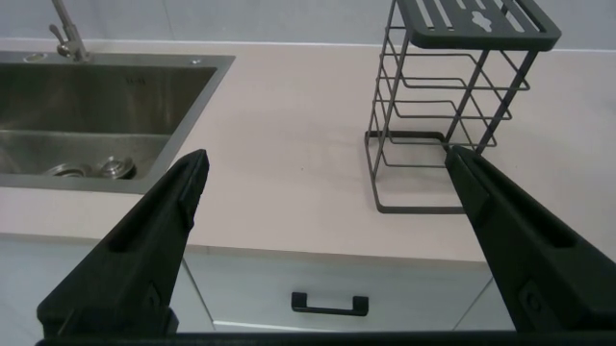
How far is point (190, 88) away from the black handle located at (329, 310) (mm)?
roughly 530 mm

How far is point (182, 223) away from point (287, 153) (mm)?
roughly 349 mm

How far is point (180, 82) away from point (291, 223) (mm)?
roughly 478 mm

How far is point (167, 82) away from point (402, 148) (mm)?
roughly 518 mm

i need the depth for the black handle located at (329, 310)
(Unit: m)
That's 0.424 m.

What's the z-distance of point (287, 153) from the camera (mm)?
Close to 450 mm.

